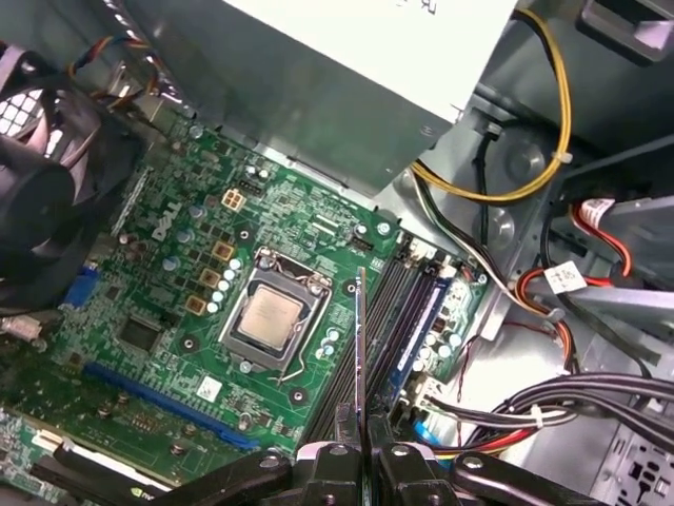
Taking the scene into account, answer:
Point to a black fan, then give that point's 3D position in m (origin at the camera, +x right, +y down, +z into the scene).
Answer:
(38, 190), at (-0.109, -0.025, 0.151)

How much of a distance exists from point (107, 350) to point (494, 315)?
248mm

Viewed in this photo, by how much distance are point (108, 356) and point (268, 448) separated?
11.3 cm

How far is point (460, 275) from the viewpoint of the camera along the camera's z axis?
27.1 cm

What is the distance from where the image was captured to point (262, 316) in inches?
10.05

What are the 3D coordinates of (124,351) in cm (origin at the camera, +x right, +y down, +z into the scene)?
(-12.9, 5.7, 25.4)

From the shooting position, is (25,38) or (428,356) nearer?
(25,38)

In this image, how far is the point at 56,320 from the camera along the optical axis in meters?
0.242

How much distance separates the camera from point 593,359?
0.231m

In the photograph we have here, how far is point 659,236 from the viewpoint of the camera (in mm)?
218

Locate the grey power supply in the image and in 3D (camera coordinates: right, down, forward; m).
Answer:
(349, 74), at (0.004, -0.057, 0.129)

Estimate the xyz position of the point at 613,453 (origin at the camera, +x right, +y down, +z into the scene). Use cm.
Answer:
(20.0, 14.0, 29.7)

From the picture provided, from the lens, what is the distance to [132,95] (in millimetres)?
210

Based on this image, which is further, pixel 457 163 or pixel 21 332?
pixel 457 163

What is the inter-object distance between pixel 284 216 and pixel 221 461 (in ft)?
0.472

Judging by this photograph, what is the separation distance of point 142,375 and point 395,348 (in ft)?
0.515

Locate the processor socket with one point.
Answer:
(271, 316)

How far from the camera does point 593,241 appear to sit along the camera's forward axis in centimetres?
27.1

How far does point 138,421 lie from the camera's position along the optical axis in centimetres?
21.8

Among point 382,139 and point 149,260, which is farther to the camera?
point 149,260
